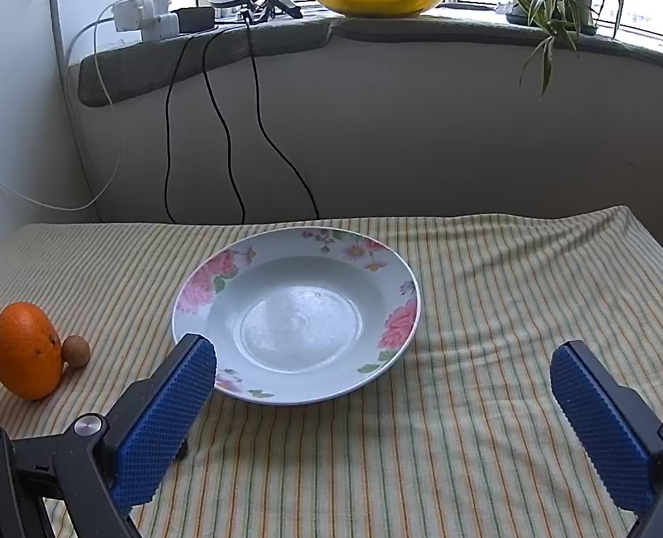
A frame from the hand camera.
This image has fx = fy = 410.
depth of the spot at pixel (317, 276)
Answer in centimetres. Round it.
34 centimeters
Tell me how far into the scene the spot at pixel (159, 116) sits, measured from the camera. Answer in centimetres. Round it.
52 centimeters
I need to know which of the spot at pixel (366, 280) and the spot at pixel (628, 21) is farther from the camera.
the spot at pixel (628, 21)
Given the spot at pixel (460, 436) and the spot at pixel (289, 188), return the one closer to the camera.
the spot at pixel (460, 436)
